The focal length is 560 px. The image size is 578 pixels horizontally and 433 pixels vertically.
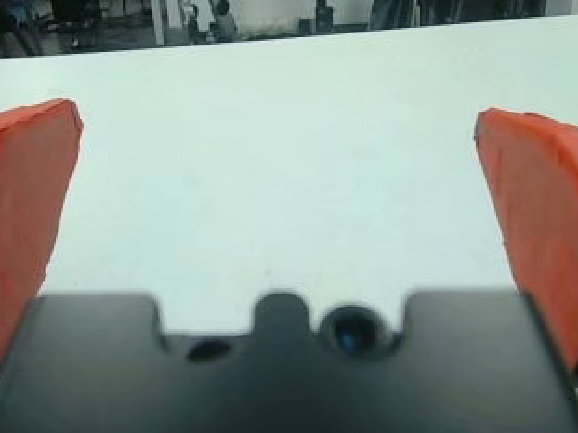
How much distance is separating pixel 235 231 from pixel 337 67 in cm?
31.8

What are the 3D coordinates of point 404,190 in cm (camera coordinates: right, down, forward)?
(6.3, -1.5, 30.8)

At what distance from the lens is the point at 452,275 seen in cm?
23.7

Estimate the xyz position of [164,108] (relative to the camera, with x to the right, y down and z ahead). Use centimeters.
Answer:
(-10.0, -8.6, 44.1)

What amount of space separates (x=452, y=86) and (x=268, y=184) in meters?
0.24

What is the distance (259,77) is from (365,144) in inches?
7.62

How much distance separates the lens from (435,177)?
0.32 m

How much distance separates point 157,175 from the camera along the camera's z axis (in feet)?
1.09

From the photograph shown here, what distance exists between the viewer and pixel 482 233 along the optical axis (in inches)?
10.44

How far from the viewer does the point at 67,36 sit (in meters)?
3.56

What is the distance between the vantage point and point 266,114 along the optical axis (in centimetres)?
42.4

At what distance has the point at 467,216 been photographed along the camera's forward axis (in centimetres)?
27.9

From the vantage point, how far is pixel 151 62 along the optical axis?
58.3cm

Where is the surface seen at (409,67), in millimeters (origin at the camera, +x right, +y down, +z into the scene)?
(117, -144, 533)

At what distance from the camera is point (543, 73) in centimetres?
49.6
